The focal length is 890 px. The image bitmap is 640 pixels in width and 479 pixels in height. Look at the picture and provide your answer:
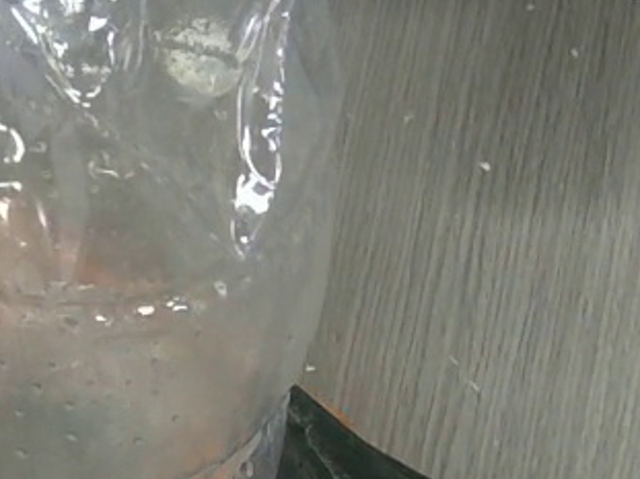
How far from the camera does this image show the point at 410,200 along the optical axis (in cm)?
33.9

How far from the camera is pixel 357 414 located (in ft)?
1.065

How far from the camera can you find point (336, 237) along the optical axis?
34.0cm

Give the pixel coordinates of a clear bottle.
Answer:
[81,196]

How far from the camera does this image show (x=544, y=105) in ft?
1.109

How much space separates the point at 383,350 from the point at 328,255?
0.040 meters

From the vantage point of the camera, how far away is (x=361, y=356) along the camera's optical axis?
32.9cm

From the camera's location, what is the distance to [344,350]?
0.330 metres

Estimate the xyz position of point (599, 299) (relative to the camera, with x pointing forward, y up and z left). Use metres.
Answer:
(0.320, -0.020, -0.090)

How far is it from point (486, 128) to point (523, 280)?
2.22 inches

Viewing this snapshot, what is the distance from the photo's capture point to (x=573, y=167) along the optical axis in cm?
33.2

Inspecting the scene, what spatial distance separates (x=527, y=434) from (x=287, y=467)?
0.729ft

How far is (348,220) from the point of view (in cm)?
34.1

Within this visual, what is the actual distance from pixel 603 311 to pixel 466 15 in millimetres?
118

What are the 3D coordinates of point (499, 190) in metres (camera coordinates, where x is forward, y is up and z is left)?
(0.334, 0.017, -0.060)

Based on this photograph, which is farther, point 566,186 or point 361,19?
point 361,19
